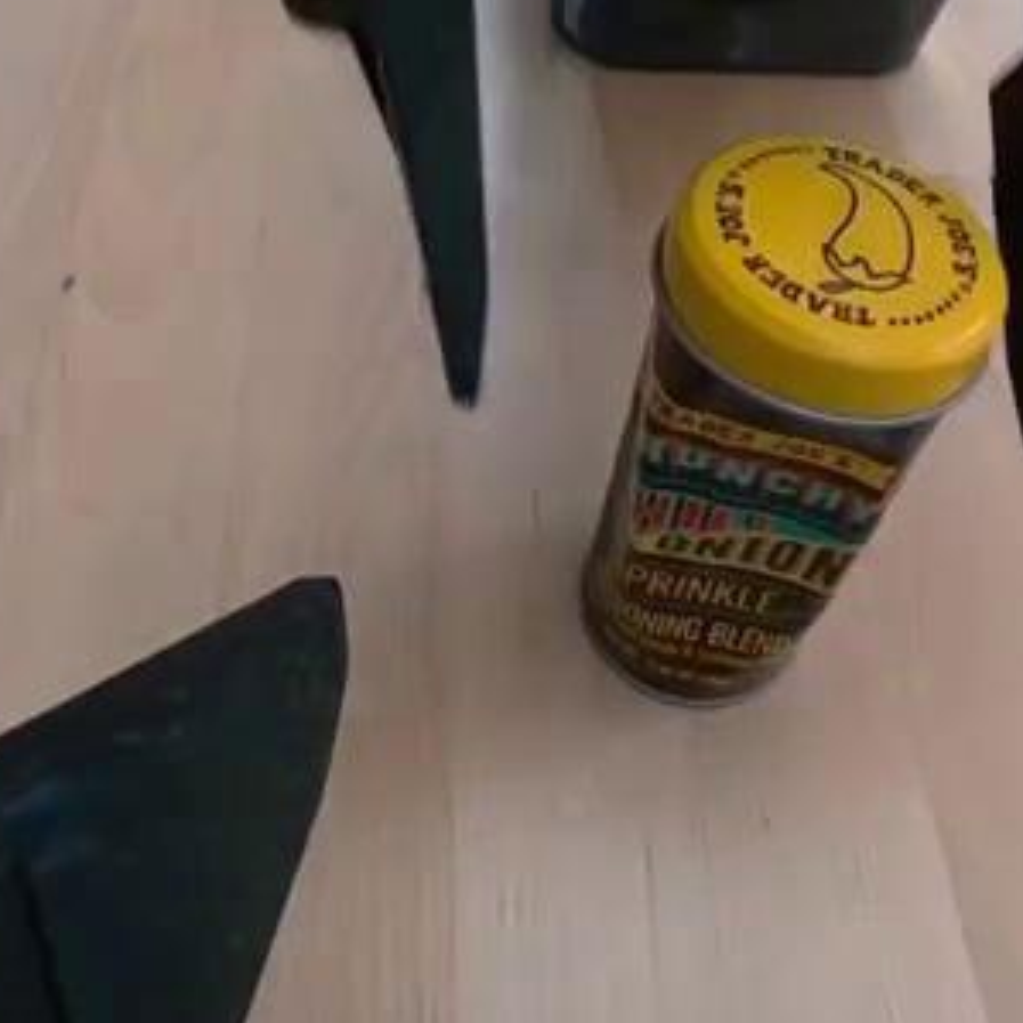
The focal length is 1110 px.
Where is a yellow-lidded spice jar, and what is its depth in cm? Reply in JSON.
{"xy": [829, 261], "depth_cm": 14.8}
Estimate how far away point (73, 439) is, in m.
0.24
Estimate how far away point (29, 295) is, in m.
0.26
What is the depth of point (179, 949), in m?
0.07
